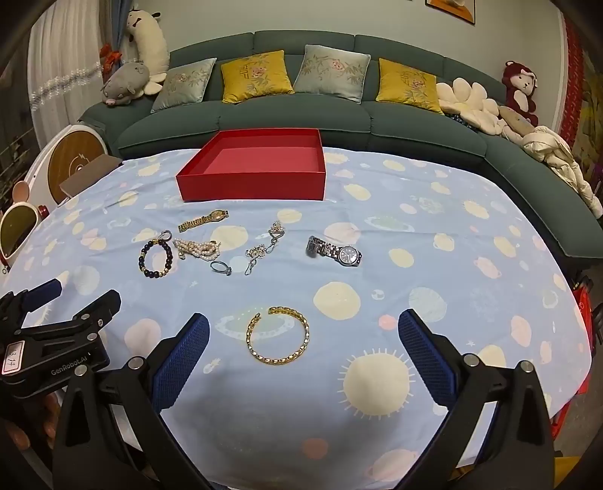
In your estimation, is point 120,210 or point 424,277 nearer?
point 424,277

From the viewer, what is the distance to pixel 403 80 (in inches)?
40.85

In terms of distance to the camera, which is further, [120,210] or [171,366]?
[120,210]

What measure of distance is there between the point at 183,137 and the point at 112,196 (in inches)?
28.32

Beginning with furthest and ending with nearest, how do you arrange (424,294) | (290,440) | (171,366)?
1. (424,294)
2. (290,440)
3. (171,366)

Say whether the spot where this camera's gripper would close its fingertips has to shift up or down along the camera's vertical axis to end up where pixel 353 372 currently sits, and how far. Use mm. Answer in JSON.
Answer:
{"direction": "down", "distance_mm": 72}

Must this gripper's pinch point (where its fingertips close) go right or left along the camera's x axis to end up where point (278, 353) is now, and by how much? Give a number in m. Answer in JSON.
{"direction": "left", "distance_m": 0.021}

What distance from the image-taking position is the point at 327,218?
0.322 metres

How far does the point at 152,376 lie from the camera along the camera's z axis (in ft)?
0.188

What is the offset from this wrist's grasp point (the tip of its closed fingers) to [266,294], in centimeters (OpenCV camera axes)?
(-3.7, 1.4, 10.3)

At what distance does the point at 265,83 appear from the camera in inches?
42.94

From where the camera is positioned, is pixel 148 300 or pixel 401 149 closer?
pixel 148 300

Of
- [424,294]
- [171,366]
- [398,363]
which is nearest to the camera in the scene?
[171,366]

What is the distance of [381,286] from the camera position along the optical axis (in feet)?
0.786

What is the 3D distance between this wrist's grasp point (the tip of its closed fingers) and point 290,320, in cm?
9.0

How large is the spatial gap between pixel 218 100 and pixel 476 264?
1.575 m

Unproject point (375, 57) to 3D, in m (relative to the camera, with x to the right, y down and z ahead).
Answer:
(0.495, -1.261, 1.127)

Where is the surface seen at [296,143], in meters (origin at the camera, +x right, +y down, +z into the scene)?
(-0.013, -0.238, 0.512)

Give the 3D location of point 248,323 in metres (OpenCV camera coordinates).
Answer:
(-0.050, 0.075, 0.207)

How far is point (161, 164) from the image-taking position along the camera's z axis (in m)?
0.476

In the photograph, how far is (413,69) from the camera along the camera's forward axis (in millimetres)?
1050

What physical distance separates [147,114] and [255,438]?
173.8cm

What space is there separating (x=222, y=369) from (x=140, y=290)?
14.6 cm

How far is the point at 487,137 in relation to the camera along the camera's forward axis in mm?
908

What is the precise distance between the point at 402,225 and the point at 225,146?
0.443 m

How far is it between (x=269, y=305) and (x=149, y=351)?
0.135 meters

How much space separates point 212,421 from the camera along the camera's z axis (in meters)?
0.136
